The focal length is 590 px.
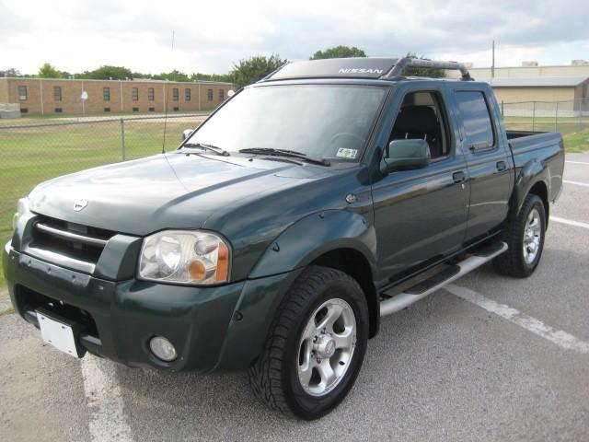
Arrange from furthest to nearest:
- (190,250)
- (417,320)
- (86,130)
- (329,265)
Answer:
(86,130) > (417,320) > (329,265) > (190,250)

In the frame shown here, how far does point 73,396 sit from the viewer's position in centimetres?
346

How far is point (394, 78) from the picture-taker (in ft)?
13.5

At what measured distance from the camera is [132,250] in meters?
2.76

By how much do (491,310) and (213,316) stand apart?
294 centimetres

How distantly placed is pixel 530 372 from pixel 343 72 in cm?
240

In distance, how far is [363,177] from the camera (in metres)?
3.52

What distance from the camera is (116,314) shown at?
2.73 metres

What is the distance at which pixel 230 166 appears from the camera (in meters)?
3.66

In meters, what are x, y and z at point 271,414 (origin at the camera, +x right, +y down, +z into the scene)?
(-0.13, 1.08, 3.26)

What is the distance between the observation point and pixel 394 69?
4176 mm

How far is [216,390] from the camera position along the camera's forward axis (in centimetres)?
351

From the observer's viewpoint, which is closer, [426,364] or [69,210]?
[69,210]

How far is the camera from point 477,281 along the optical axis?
5.57 m

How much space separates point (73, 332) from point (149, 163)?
145cm

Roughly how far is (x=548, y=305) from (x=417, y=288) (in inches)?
60.9

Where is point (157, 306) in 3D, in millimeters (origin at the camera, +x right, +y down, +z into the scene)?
(-620, 386, 2658)

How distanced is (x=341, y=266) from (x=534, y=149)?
3.06 meters

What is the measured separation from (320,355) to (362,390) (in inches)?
18.7

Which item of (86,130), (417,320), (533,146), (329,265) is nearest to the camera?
(329,265)

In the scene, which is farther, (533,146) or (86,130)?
(86,130)

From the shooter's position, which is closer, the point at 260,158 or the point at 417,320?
the point at 260,158

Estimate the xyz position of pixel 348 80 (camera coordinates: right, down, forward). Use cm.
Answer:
(38, -99, 412)
